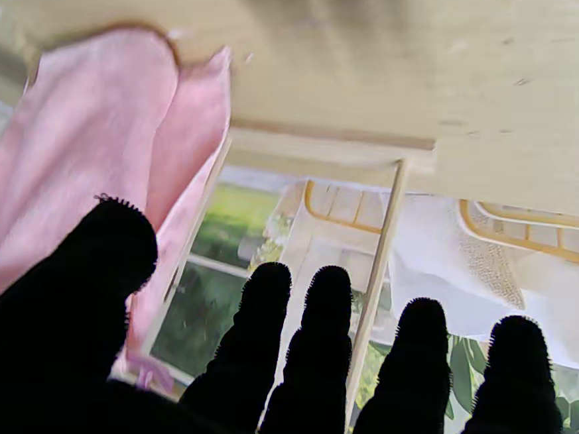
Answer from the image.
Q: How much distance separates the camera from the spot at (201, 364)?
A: roughly 66.9 centimeters
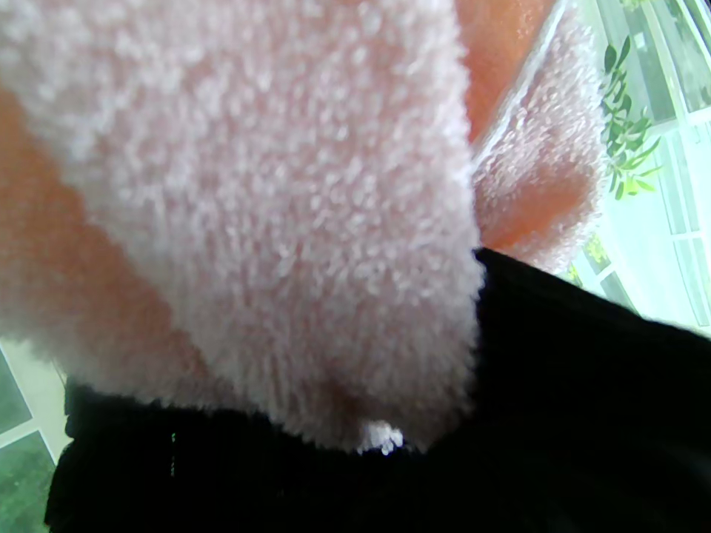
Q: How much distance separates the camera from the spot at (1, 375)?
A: roughly 40.2 centimeters
